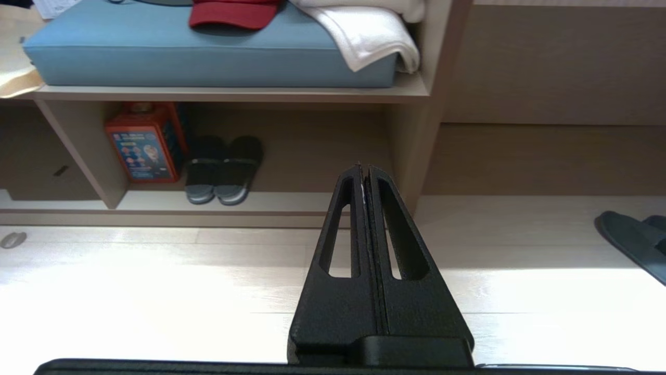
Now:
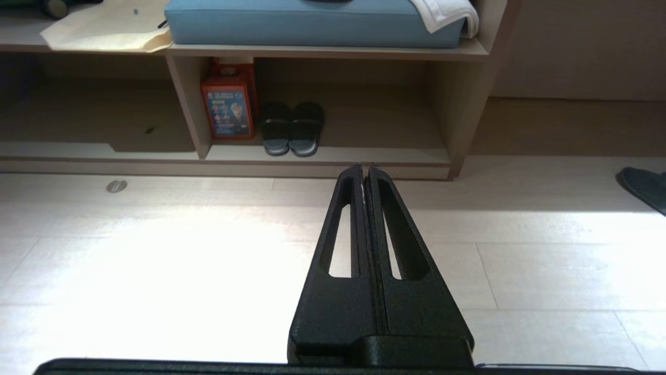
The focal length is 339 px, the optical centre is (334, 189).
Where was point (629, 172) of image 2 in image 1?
[609, 217]
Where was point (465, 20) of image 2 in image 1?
[397, 55]
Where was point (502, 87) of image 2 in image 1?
[472, 113]
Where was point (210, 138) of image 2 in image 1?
[125, 182]
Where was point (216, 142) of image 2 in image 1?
[133, 187]
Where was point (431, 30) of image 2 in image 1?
[354, 68]
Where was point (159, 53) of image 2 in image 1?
[24, 97]
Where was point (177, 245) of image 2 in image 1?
[68, 319]
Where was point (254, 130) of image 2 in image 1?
[178, 173]
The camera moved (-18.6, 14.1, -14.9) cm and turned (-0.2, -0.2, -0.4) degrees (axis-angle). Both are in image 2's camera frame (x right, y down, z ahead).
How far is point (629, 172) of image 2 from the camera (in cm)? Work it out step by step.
In image 1: (609, 217)
Lens distortion: small
Without the rotation = (609, 217) rotated by (0.2, 0.2, 0.4) degrees = (611, 218)
Parallax in y = 218 − 172 = 46 px
Pixels from centre = 218 − 189 = 29 px
Depth = (focal length × move down − pixels from centre × move ahead) ÷ parallax = (339 × 14.1 − 29 × (-14.9)) ÷ 46 = (4779.9 − (-432.1)) ÷ 46 = 5212 ÷ 46 = 113.3 cm
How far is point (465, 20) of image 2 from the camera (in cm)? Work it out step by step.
In image 1: (397, 55)
Lens distortion: small
Without the rotation = (397, 55) rotated by (0.2, 0.2, 0.4) degrees = (399, 54)
Parallax in x = 399 − 465 = -66 px
Pixels from centre = 399 − 334 = 65 px
Depth = (focal length × move right − pixels from centre × move ahead) ÷ parallax = (339 × (-18.6) − 65 × (-14.9)) ÷ (-66) = (-6305.4 − (-968.5)) ÷ (-66) = -5336.9 ÷ (-66) = 80.9 cm
